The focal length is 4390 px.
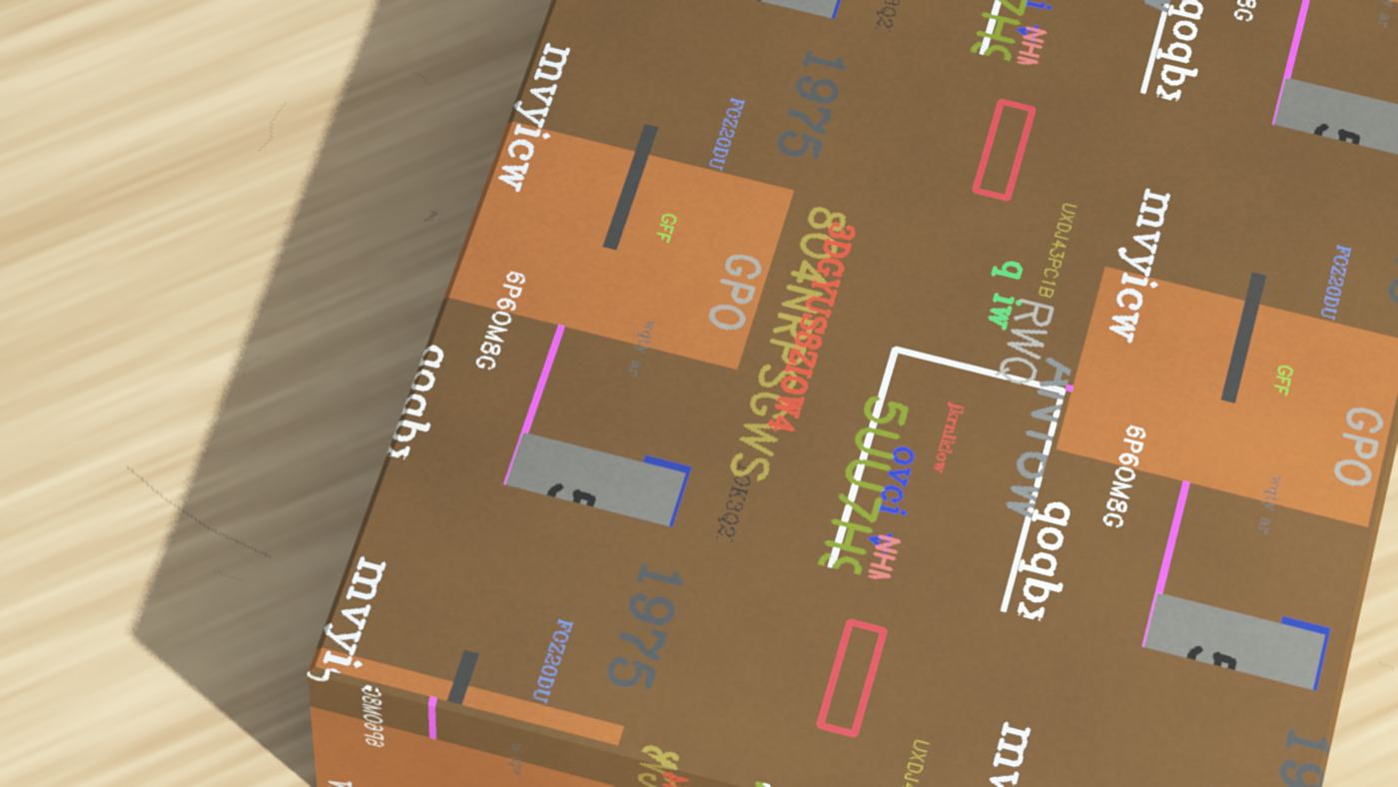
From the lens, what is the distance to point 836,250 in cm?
58.0

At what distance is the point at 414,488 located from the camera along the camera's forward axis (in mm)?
558

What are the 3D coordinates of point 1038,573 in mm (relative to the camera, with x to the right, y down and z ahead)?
(43, 23, 555)

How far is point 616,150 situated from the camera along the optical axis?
587mm

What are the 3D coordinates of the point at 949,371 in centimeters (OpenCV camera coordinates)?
(3.2, -0.3, 57.0)

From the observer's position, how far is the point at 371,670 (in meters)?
0.54

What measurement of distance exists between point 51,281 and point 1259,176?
6.61 inches

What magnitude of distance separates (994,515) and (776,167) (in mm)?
60

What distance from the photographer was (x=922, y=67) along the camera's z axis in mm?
596

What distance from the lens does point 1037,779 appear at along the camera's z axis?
540 millimetres

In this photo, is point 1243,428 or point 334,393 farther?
point 334,393

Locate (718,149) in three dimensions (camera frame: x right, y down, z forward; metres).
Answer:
(0.003, -0.033, 0.587)

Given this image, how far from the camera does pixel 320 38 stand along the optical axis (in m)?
0.64

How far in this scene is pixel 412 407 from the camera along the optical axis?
22.23 inches

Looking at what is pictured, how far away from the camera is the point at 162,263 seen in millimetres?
615

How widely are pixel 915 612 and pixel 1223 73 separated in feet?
0.31

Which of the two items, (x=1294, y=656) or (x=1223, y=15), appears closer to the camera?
(x=1294, y=656)

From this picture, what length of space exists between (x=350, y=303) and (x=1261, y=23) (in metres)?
0.13

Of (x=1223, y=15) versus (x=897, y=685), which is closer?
(x=897, y=685)

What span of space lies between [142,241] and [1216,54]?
0.15 meters

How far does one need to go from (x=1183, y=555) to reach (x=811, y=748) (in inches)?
2.18
